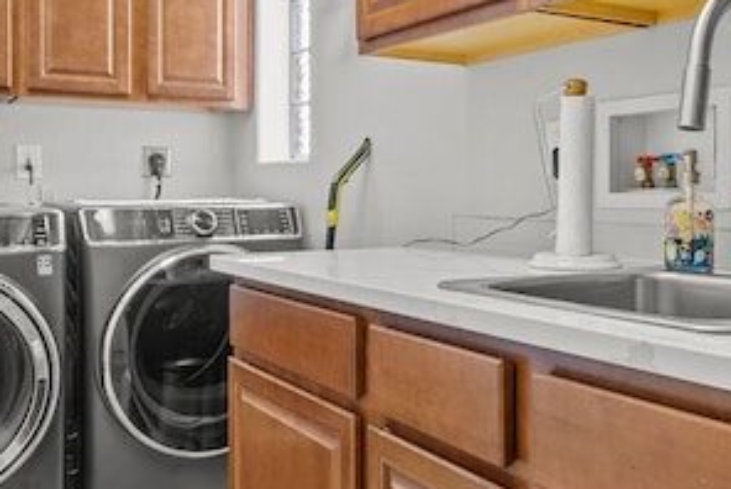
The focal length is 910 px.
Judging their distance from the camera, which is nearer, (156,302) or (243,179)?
(156,302)

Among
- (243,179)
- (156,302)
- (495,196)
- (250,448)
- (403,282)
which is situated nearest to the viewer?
(403,282)

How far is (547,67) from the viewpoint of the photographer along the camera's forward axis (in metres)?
1.96

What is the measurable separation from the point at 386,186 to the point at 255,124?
0.97 metres

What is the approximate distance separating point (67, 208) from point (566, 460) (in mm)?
2155

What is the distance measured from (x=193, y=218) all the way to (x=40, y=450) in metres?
0.78

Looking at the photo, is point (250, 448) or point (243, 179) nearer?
point (250, 448)

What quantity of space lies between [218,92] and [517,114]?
1.57 metres

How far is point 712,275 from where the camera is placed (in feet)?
4.65

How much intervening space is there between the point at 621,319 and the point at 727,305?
488mm

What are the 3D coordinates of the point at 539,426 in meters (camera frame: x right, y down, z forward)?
(0.20, 0.21, 1.05)

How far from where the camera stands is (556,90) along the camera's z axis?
1943 mm

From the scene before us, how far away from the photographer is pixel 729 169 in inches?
60.7

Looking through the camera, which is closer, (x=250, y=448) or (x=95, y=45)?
(x=250, y=448)

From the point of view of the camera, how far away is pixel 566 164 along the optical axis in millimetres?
1554

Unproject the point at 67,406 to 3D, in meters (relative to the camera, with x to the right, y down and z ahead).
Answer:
(-0.89, 0.48, 2.82)

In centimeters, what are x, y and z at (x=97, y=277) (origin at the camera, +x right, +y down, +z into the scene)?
(-77, 9, 268)

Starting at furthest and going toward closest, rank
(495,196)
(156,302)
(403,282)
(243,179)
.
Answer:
1. (243,179)
2. (156,302)
3. (495,196)
4. (403,282)

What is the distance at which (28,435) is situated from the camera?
256 centimetres

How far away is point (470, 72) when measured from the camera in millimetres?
2217

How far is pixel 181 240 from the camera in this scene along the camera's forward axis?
2786mm

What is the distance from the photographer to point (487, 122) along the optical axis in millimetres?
2171

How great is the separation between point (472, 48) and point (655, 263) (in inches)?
26.6
